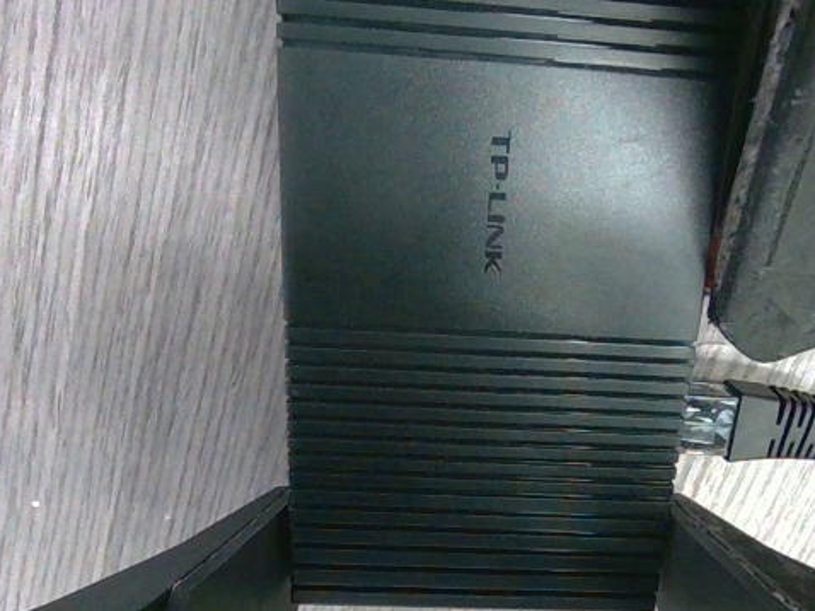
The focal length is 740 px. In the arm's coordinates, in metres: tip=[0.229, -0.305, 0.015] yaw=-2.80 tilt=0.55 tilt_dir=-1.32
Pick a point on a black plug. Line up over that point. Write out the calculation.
Black plug: pixel (773, 425)
Where the gripper would land: (473, 502)
Gap right in the image ≈ 0.056 m
Gap up in the image ≈ 0.018 m
Image right, in the arm's axes = (cos(yaw), sin(yaw)) = (cos(-2.80), sin(-2.80)) = (-0.942, -0.335)
Image up, in the arm's axes = (-sin(yaw), cos(yaw)) = (0.335, -0.942)
Move = gap right × image right + gap up × image up = 0.056 × (-0.942, -0.335) + 0.018 × (0.335, -0.942) = (-0.047, -0.036) m
Goal = tip + move = (0.229, -0.305) + (-0.047, -0.036) = (0.182, -0.341) m
Distance to move = √((-0.047)² + (-0.036)²) = 0.059 m
Lined up to begin with (within 0.02 m)? 0.059 ≥ 0.02, so no
